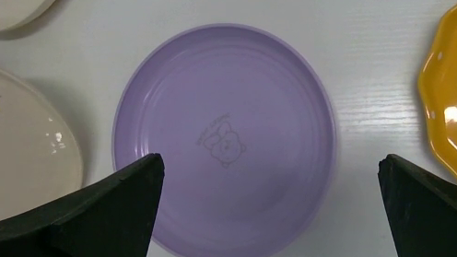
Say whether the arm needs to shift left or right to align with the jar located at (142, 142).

not in this picture

